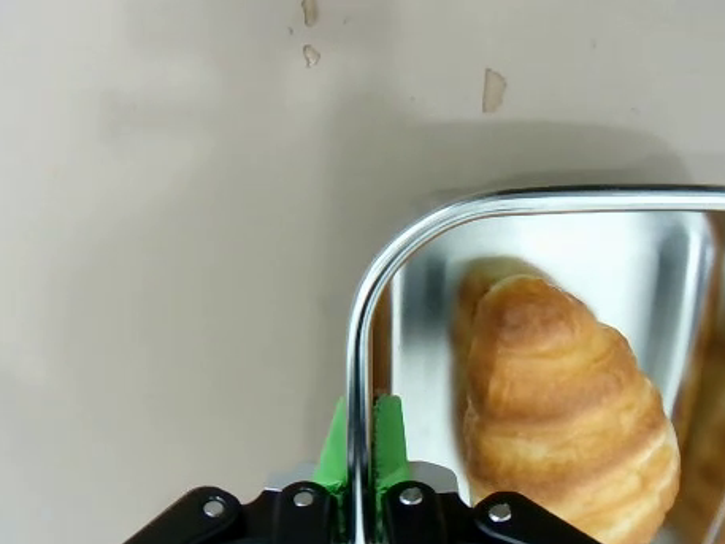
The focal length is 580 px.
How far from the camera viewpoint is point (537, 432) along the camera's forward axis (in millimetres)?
138

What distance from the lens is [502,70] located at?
0.16 meters

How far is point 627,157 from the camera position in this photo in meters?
0.17

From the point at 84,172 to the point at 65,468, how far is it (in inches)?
4.83

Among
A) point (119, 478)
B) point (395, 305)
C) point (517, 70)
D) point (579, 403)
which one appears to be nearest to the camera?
point (579, 403)

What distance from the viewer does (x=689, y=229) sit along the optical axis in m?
0.17

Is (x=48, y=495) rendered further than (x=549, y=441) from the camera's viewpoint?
Yes

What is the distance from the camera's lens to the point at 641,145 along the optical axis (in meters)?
0.16

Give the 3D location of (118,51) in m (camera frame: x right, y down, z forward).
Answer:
(-0.075, -0.068, 0.157)

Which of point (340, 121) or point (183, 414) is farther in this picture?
point (183, 414)

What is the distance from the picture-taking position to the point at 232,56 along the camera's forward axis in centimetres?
15.8

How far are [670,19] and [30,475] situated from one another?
0.29m

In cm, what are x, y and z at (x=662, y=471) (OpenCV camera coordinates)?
(8.6, 5.7, 14.2)

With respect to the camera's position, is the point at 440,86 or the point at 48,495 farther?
the point at 48,495

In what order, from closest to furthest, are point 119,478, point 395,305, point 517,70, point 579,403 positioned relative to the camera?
1. point 579,403
2. point 517,70
3. point 395,305
4. point 119,478

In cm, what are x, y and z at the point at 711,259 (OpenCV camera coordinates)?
(12.0, -0.4, 17.3)

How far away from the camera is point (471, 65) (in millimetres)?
158

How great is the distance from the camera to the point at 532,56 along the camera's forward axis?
15.7 cm

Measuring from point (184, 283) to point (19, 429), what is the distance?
0.10 metres

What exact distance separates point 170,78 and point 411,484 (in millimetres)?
131

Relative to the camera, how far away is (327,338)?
185 millimetres

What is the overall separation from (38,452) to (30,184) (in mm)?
111

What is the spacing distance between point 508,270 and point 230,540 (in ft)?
0.37
